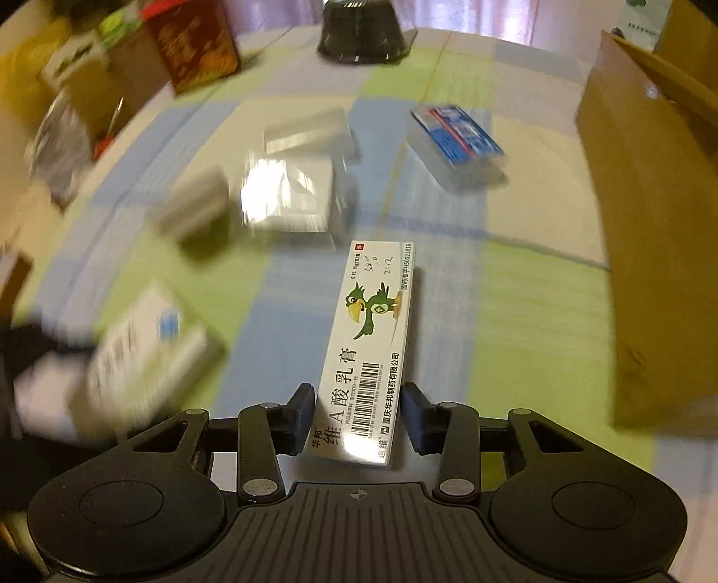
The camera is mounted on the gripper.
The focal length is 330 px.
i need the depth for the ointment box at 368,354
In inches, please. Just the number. 5.4
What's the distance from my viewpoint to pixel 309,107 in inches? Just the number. 12.2
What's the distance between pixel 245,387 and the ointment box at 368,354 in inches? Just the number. 3.7
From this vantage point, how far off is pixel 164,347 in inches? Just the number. 7.0
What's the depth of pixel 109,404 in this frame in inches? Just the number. 6.4
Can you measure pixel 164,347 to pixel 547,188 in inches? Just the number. 12.2
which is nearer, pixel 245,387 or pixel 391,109 pixel 245,387
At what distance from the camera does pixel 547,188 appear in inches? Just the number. 9.4
